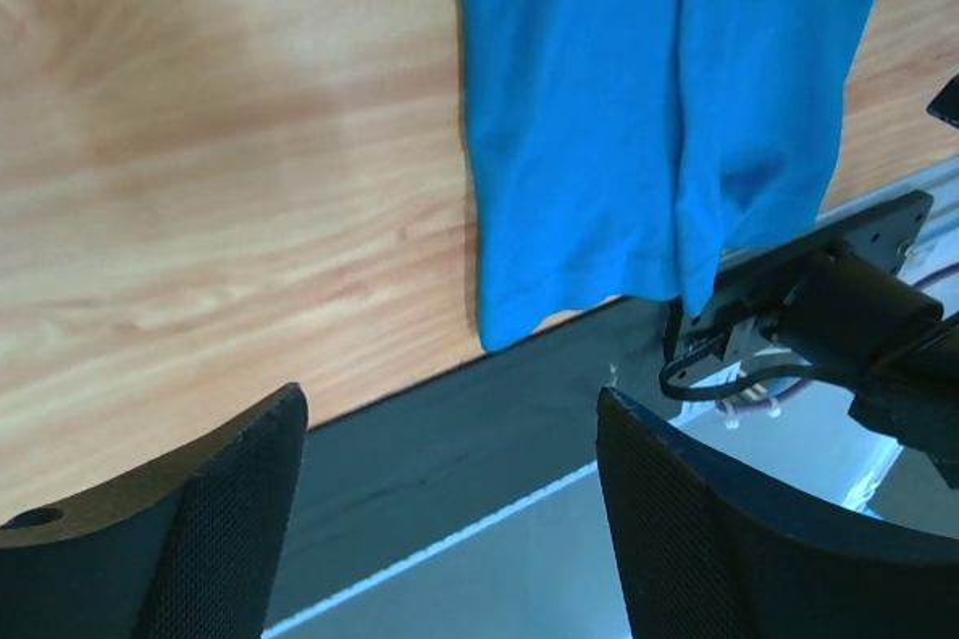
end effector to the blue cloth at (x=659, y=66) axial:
13 centimeters
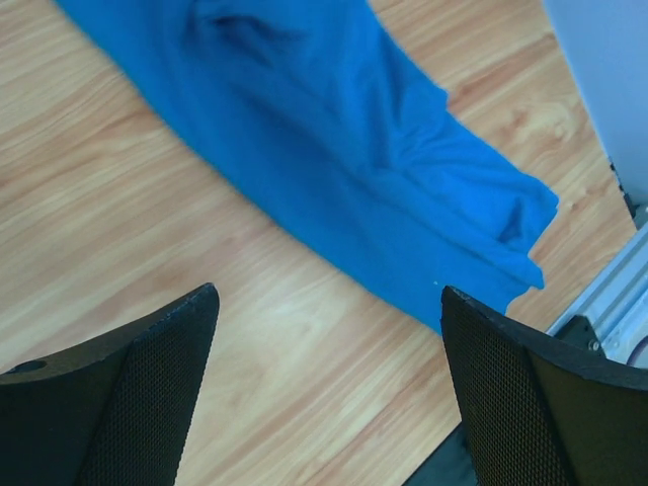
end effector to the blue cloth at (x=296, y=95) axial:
20 centimeters
